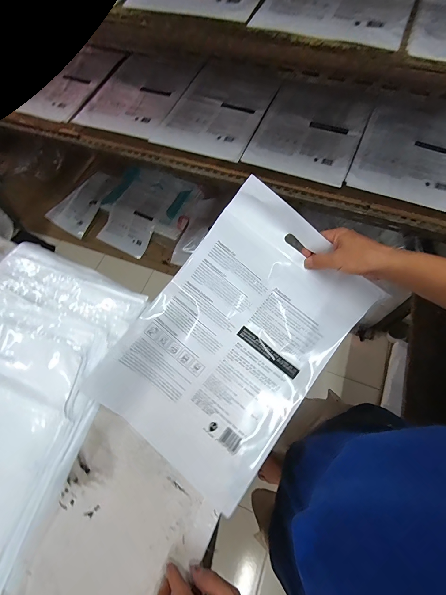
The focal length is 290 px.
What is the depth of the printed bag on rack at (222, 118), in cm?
94.8
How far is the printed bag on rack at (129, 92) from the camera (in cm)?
100.4
